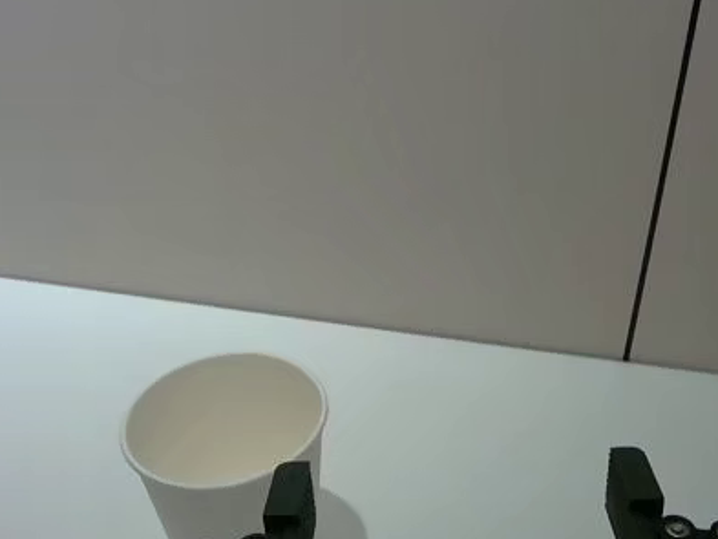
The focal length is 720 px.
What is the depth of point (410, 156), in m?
0.485
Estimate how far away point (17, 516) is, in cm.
40.8
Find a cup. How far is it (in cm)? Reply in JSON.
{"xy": [211, 430], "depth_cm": 35.9}
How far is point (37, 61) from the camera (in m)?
0.496
